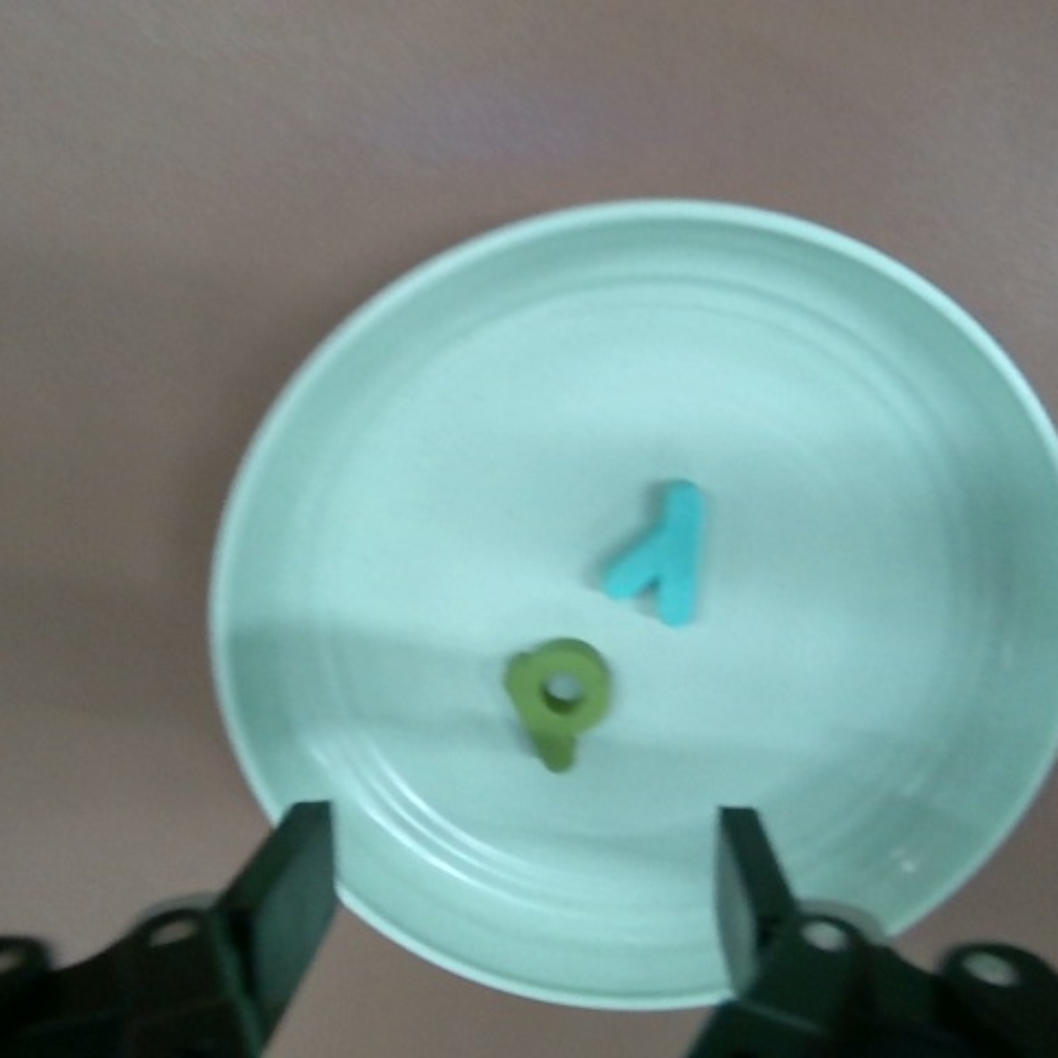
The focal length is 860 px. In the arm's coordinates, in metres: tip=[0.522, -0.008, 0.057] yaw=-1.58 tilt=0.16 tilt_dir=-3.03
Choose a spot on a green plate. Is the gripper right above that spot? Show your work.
Green plate: at (869, 684)
Going straight down, the gripper lands at: (537, 711)
Offset right in the picture ≈ 0.085 m
Offset up in the picture ≈ 0.004 m
Picture right, in the arm's axes = (cos(yaw), sin(yaw)) = (cos(-1.58), sin(-1.58)) = (-0.009, -1.000)
Picture up, in the arm's axes = (-sin(yaw), cos(yaw)) = (1.000, -0.009)
Move = offset right × picture right + offset up × picture up = 0.085 × (-0.009, -1.000) + 0.004 × (1.000, -0.009) = (0.003, -0.085) m
Goal = tip + move = (0.522, -0.008) + (0.003, -0.085) = (0.525, -0.093) m
Distance to move = √(0.003² + (-0.085)²) = 0.085 m
Lined up (within 0.02 m)? 0.085 ≥ 0.02, so no
